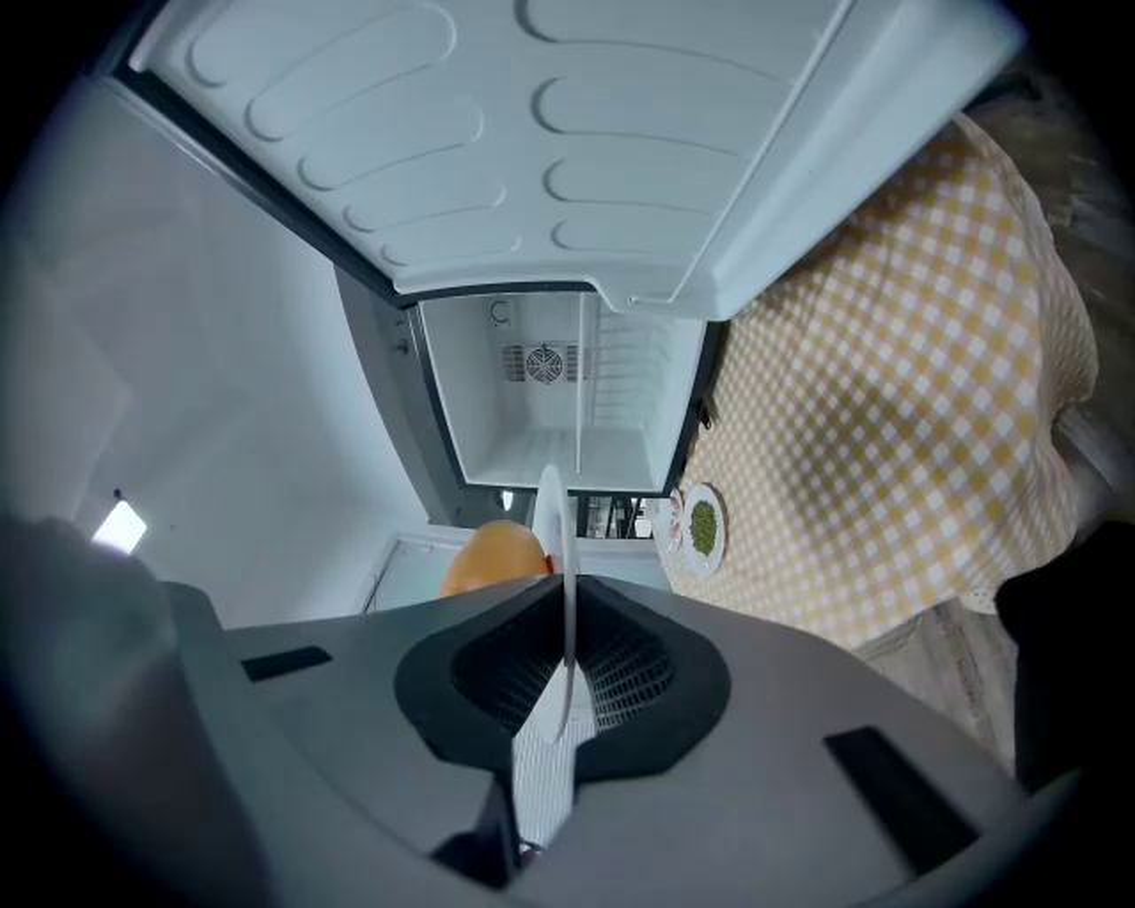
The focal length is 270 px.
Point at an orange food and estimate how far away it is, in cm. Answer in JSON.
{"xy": [502, 550], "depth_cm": 11.3}
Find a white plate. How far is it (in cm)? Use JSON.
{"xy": [703, 566], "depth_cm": 41.5}
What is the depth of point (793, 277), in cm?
20.6
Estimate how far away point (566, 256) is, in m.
0.231
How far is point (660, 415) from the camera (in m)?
0.548
